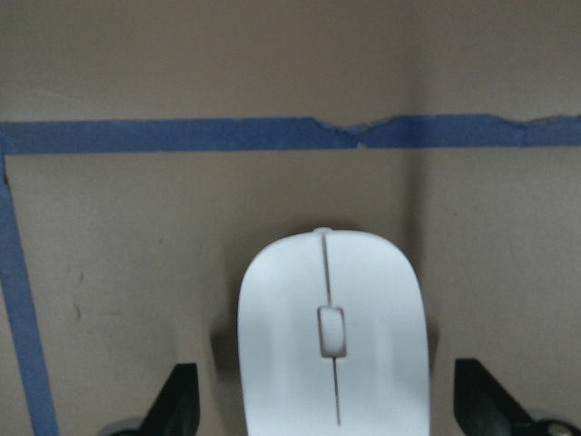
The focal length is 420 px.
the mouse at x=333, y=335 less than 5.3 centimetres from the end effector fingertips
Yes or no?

yes

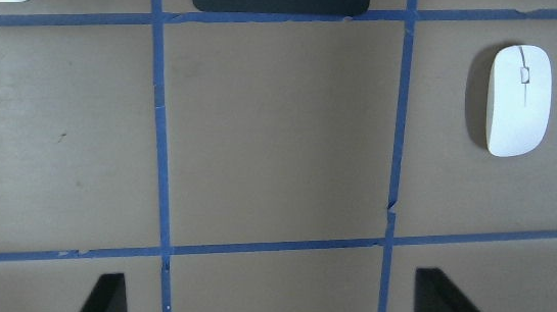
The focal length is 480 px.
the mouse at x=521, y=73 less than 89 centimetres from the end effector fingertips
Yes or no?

yes

